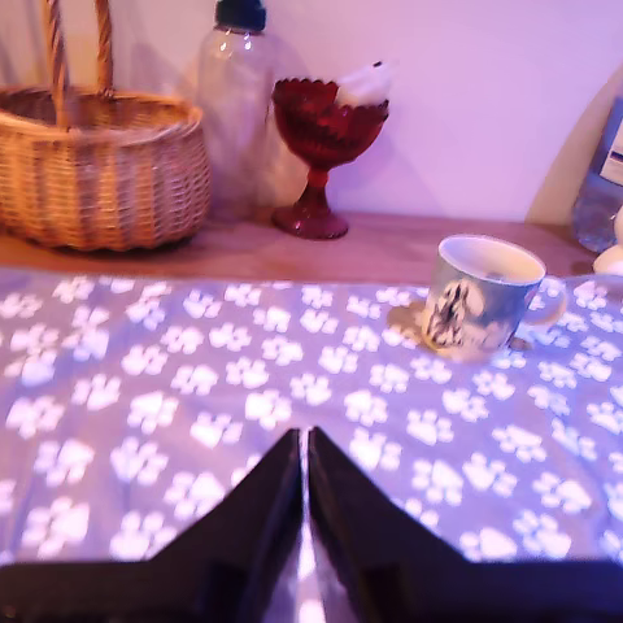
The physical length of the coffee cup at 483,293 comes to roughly 108 millimeters.
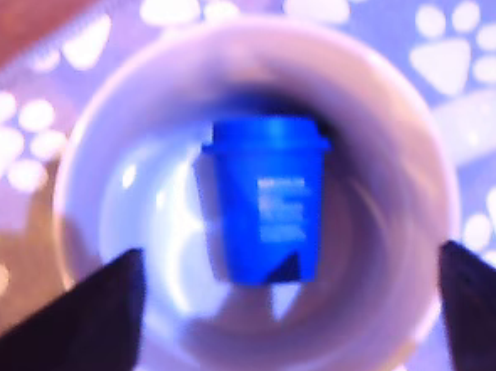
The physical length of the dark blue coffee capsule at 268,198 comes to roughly 45 millimeters.
